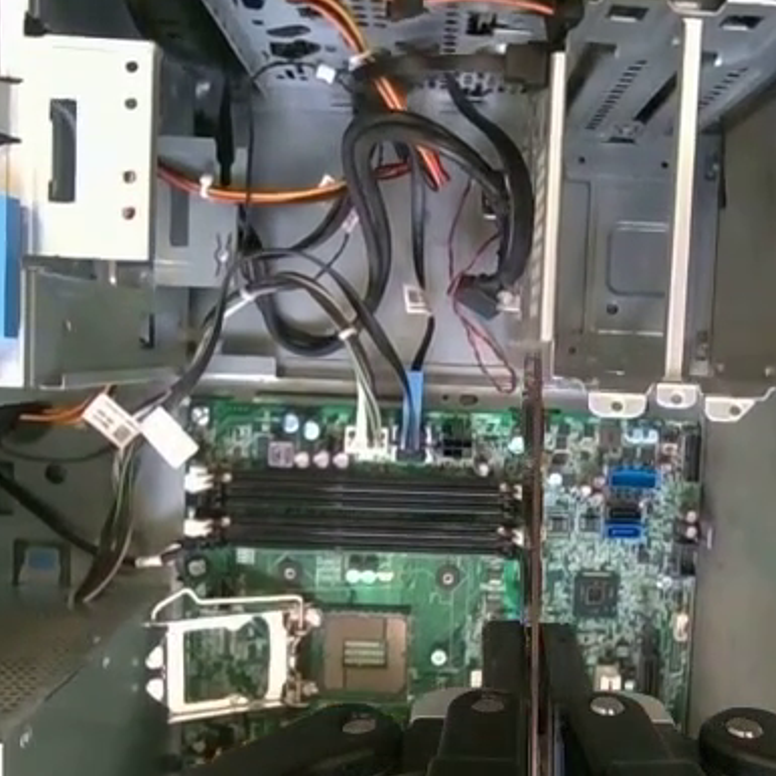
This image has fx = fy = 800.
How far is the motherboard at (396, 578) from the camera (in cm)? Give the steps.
Real span ≈ 24.3 cm
Edges: (182, 578), (692, 578)
Span in the image = 692 - 182 = 510 px
Distance = focal length × real span / span in the image = 800 × 24.3 / 510 = 38.1 cm
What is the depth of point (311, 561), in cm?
37.7
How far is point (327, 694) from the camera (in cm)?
38.2
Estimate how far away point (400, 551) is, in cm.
37.3
